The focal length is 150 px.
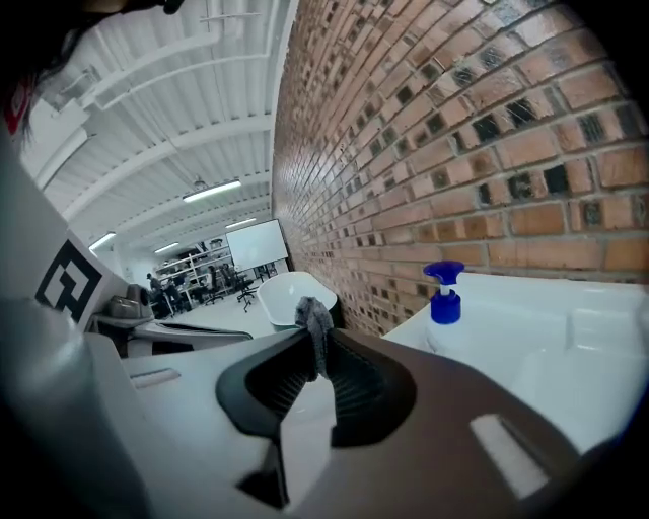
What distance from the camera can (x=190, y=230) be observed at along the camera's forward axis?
3.552 meters

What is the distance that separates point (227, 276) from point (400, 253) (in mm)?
4092

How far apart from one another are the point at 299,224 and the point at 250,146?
173.6cm

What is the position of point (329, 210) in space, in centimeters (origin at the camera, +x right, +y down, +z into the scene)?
(3.0, -27.1, 86.5)

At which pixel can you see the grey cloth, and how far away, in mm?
(316, 331), 100 mm

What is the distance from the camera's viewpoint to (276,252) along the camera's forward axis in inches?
113.22

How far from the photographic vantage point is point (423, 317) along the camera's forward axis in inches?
10.24

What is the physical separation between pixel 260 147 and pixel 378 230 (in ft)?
8.613

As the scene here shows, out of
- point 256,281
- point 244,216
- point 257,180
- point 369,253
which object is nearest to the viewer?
point 369,253

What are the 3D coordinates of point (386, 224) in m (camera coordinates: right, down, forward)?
(0.216, -0.112, 0.498)

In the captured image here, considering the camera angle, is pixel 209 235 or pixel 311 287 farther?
pixel 209 235

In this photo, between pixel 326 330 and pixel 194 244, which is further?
pixel 194 244

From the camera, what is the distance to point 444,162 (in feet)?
0.839

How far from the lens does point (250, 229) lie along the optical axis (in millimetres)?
2768

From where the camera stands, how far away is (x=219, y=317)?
254.7cm

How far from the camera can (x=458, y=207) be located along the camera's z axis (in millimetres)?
265

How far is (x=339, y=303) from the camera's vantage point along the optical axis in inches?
47.09

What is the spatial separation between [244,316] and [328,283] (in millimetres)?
1942
